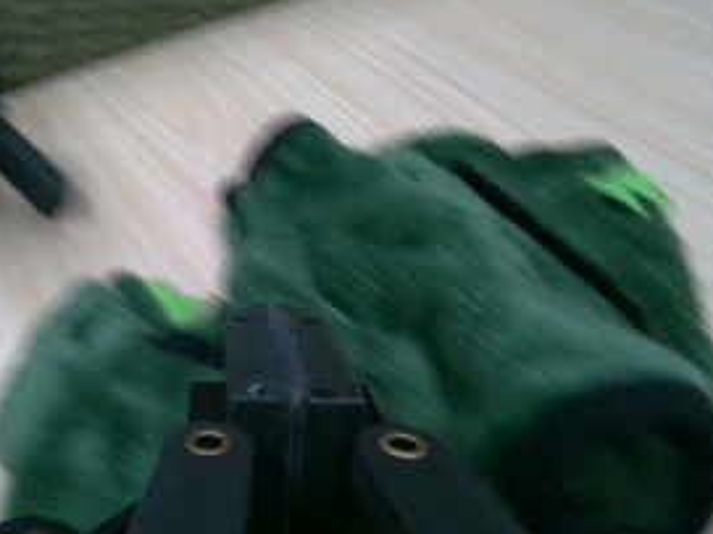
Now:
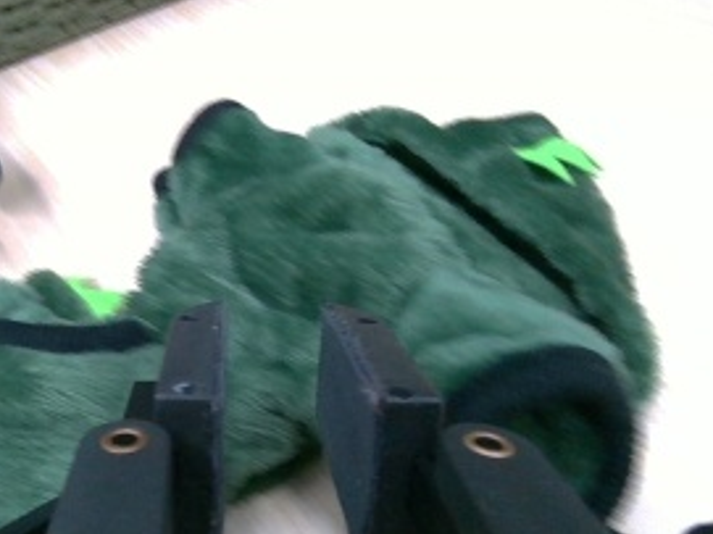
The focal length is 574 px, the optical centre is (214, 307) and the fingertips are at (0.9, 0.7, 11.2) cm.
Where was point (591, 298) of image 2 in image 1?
[660, 327]
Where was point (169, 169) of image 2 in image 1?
[243, 184]
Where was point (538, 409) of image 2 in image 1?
[628, 434]
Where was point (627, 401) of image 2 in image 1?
out of view
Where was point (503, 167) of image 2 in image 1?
[574, 194]
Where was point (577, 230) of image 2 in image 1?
[647, 260]
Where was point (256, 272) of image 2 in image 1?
[334, 285]
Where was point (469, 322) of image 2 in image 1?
[557, 344]
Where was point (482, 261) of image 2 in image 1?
[557, 285]
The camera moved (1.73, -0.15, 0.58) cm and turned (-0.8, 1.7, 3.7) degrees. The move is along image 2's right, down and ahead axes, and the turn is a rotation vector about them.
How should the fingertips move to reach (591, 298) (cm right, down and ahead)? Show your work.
Match in image 1: (660, 327)
Lens distortion: small
With the camera's turn undone = (660, 327) rotated by (0.8, -1.7, -3.7) degrees = (633, 291)
Shift in x = 633 - 591 = 42 px
Pixels from centre = 633 - 214 = 419 px
Depth = (focal length * move right - pixels from centre * move ahead) / shift = (574 * 1.73 - 419 * 0.58) / 42 = (993.02 - 243.02) / 42 = 750 / 42 = 17.9 cm
Right of the camera = (x - centre x) * depth / focal length = (591 - 214) * 17.9 / 574 = 11.8 cm
Down from the camera = (y - centre y) * depth / focal length = (298 - 307) * 17.9 / 574 = -0.3 cm
From the fingertips = (right, down, depth) - fingertips = (11.8, -0.3, 17.9) - (0.9, 0.7, 11.2) = (10.9, -1.0, 6.7) cm
Between the fingers? no
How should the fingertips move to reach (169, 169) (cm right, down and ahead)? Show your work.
Match in image 1: (243, 184)
Lens distortion: small
With the camera's turn undone = (243, 184) rotated by (0.8, -1.7, -3.7) degrees = (218, 175)
Shift in x = 218 - 169 = 49 px
Pixels from centre = 218 - 214 = 4 px
Depth = (focal length * move right - pixels from centre * move ahead) / shift = (574 * 1.73 - 4 * 0.58) / 49 = (993.02 - 2.32) / 49 = 990.7 / 49 = 20.2 cm
Right of the camera = (x - centre x) * depth / focal length = (169 - 214) * 20.2 / 574 = -1.6 cm
Down from the camera = (y - centre y) * depth / focal length = (169 - 307) * 20.2 / 574 = -4.9 cm
From the fingertips = (right, down, depth) - fingertips = (-1.6, -4.9, 20.2) - (0.9, 0.7, 11.2) = (-2.5, -5.6, 9.0) cm
Between the fingers? no
